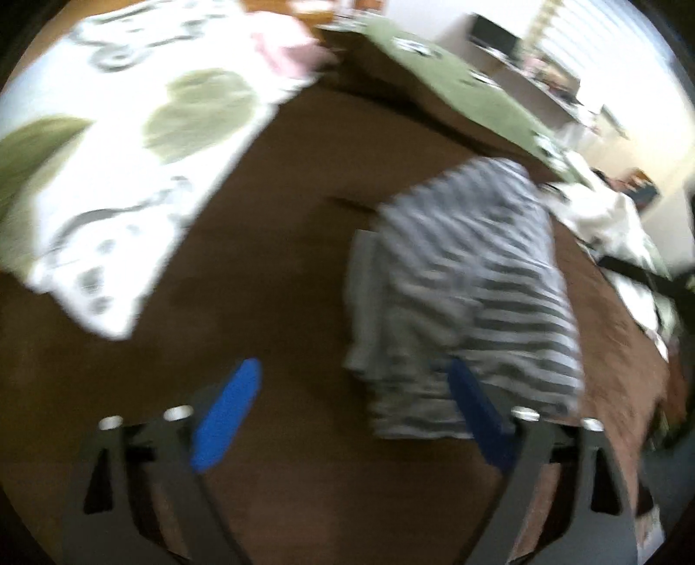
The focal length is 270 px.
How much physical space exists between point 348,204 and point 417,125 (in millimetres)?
335

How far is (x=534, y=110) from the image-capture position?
1270mm

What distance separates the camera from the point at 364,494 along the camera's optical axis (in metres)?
0.179

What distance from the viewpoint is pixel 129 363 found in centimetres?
17.8

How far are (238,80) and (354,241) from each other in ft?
1.262

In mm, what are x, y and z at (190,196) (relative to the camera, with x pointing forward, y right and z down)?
(273, -194, -113)

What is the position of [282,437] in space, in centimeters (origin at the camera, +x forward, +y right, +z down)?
(19.0, -5.4, 12.3)

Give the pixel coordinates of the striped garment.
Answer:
(474, 286)

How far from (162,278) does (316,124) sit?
35.9 cm

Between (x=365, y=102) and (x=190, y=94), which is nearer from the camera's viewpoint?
(x=190, y=94)

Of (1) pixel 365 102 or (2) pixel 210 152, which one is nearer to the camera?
(2) pixel 210 152

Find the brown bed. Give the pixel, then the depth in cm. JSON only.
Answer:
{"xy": [269, 225], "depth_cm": 28.5}

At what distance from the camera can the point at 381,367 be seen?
8.37 inches

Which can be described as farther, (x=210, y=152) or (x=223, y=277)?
(x=210, y=152)

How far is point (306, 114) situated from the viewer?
41.5 centimetres

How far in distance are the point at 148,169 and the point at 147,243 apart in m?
0.106

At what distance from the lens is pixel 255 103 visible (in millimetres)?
374

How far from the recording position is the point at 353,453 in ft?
0.648

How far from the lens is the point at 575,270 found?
0.436 m
